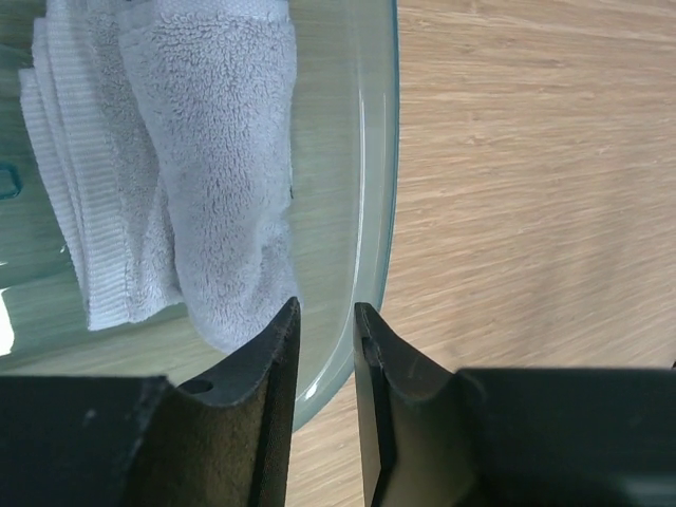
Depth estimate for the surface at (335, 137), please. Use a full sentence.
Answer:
The surface at (335, 137) has a depth from the camera of 23.4 cm.
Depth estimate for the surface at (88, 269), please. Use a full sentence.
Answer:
The surface at (88, 269) has a depth from the camera of 16.8 cm.
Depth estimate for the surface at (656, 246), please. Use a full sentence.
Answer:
The surface at (656, 246) has a depth from the camera of 49.4 cm.
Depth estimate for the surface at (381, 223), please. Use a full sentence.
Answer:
The surface at (381, 223) has a depth from the camera of 27.3 cm.
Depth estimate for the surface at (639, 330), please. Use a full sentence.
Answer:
The surface at (639, 330) has a depth from the camera of 57.8 cm.
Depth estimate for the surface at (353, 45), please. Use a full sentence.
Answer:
The surface at (353, 45) has a depth from the camera of 21.7 cm.
